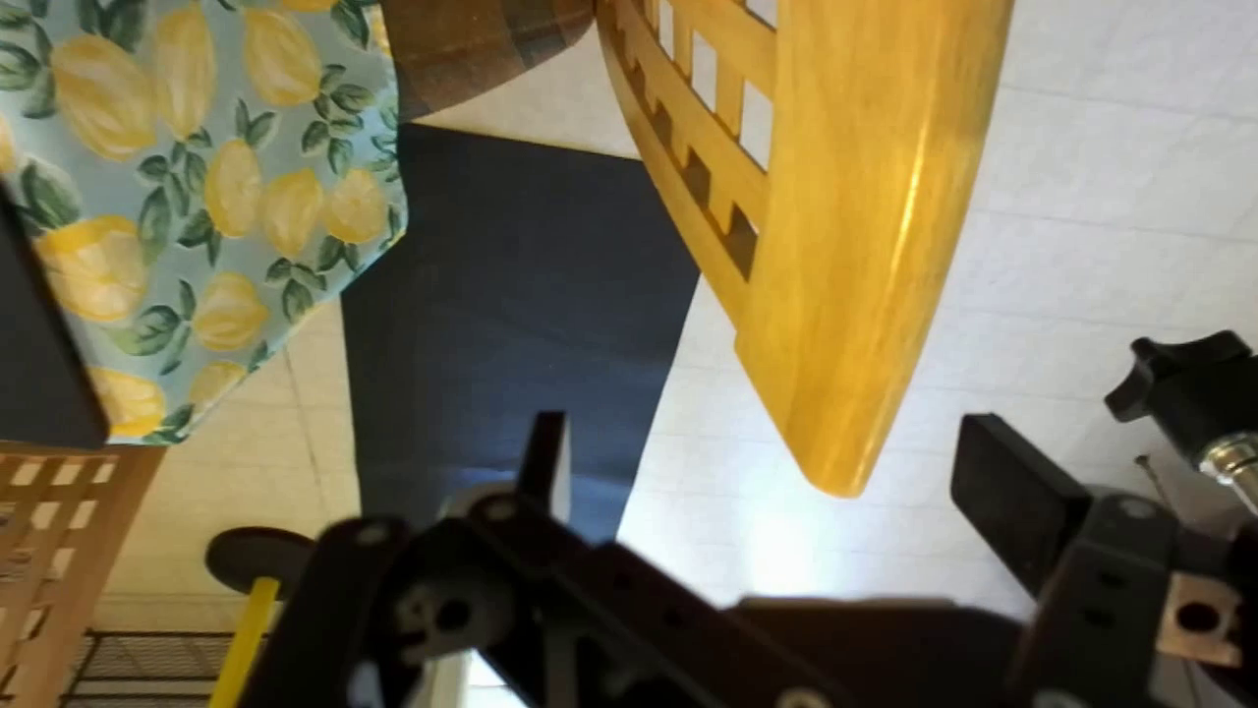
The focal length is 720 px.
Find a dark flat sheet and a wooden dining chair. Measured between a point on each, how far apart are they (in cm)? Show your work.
Dark flat sheet: at (521, 315), depth ≈ 149.7 cm
Wooden dining chair: at (865, 216), depth ≈ 24.1 cm
Difference across the image ≈ 31.0 cm
Depth difference = 149.7 - 24.1 = 125.6 cm
Straight-line distance = sqrt(difference across the image^2 + depth difference^2) = sqrt(31.0^2 + 125.6^2) = 129.4 cm
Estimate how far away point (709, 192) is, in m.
0.390
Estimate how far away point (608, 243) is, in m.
1.371
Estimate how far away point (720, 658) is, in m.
0.077
